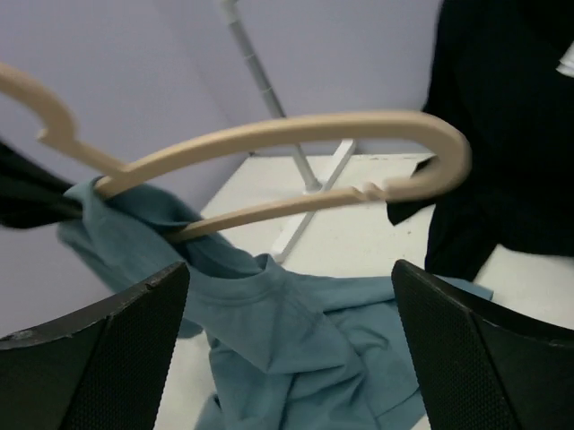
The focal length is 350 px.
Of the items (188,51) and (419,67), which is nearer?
(419,67)

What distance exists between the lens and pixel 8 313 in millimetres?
680

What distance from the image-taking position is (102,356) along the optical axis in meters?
0.083

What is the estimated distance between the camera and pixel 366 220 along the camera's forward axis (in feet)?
2.100

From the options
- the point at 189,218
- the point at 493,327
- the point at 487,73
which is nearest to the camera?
the point at 493,327

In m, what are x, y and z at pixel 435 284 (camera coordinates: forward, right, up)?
(0.113, 0.045, -0.021)

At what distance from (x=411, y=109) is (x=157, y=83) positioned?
23.69 inches

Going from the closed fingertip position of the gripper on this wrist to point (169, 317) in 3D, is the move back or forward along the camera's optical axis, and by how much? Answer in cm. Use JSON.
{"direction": "back", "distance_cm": 2.3}

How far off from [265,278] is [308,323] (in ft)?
0.341

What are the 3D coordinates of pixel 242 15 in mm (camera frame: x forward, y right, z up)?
(730, -108, 428)

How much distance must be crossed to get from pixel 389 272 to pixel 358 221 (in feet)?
0.450

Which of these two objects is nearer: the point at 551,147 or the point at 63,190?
the point at 63,190

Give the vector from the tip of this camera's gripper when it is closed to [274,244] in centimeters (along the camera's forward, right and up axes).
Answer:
(52.3, -3.5, -2.7)

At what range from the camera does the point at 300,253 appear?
655mm

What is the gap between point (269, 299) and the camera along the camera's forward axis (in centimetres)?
38.5

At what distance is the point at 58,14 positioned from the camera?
69.3 cm

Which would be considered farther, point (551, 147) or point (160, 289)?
point (551, 147)

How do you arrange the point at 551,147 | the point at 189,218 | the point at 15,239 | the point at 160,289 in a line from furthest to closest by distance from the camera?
the point at 15,239 → the point at 551,147 → the point at 189,218 → the point at 160,289

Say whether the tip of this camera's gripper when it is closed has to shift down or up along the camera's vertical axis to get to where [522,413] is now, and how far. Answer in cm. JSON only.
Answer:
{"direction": "down", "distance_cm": 2.0}

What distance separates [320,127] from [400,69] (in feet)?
1.776

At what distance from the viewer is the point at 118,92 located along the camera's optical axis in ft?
2.603

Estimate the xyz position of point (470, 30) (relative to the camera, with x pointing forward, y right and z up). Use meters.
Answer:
(0.448, 0.227, 0.245)

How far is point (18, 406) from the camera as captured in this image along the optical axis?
0.197 ft

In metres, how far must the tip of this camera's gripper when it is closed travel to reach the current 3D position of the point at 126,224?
0.200

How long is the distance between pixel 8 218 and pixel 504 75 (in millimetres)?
526

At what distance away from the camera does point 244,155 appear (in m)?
1.085

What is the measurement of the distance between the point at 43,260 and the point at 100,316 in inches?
30.88
